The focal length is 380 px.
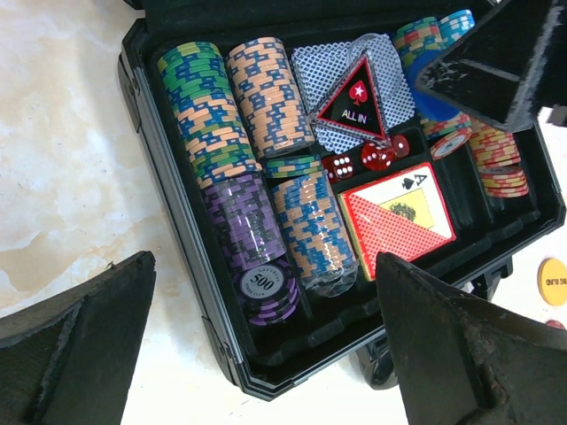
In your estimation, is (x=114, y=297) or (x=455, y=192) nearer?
(x=114, y=297)

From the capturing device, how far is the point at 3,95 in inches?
8.12

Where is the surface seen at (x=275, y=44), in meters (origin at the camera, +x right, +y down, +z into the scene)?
(-0.005, -0.104, 0.235)

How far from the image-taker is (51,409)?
0.075m

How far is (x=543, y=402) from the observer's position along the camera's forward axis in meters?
0.062

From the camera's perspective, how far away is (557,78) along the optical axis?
18.1 centimetres

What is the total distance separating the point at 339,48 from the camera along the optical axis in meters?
0.276

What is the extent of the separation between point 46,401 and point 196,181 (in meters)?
0.150

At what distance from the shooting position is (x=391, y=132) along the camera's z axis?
0.302 metres

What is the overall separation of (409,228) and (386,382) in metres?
0.111

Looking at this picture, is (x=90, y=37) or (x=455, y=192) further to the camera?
(x=455, y=192)

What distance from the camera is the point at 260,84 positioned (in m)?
0.231

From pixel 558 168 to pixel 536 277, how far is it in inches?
5.20

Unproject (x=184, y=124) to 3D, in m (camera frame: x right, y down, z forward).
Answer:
(-0.056, -0.050, 0.213)

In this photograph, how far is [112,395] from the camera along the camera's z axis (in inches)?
4.13

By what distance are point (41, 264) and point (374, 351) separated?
20.4 centimetres

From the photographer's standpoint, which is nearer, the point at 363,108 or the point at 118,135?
the point at 118,135

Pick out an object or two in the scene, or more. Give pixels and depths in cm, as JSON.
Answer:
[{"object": "red-orange card box", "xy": [396, 217], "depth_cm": 28.4}]
